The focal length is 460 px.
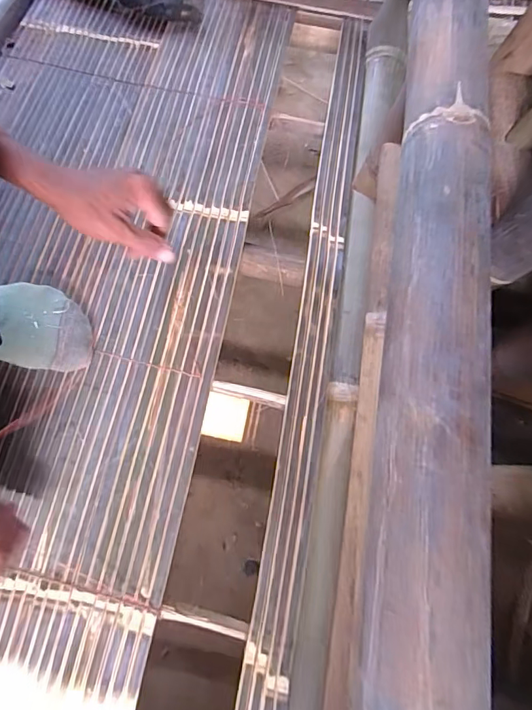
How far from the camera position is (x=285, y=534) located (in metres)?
0.534

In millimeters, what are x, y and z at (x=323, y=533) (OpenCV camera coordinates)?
(53, 178, 549)

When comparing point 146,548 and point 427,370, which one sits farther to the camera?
point 146,548

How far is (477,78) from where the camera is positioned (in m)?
0.379

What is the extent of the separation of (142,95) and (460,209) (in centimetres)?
52.0

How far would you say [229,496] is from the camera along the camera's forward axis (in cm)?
88.9

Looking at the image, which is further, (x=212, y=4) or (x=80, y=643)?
(x=212, y=4)

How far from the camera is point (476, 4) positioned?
0.414 metres

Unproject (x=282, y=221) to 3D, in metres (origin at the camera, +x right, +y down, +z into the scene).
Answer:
(0.029, -0.308, 0.994)

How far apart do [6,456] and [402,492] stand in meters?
0.422

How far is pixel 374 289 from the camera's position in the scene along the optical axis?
0.487m

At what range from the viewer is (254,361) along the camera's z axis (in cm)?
94.3

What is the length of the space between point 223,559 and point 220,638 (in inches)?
4.30

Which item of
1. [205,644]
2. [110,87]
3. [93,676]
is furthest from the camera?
[205,644]

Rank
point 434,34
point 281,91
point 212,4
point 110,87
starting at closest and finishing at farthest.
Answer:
point 434,34
point 110,87
point 212,4
point 281,91

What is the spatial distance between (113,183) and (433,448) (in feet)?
1.077

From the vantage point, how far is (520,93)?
1.816 feet

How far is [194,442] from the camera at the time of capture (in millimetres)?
537

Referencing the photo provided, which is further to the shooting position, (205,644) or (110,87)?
(205,644)

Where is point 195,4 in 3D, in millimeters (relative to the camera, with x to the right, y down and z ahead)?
(-117, -590, 666)

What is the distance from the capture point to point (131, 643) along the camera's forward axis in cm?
49.4

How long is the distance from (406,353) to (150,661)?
720 millimetres

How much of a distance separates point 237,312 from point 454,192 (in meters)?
0.628
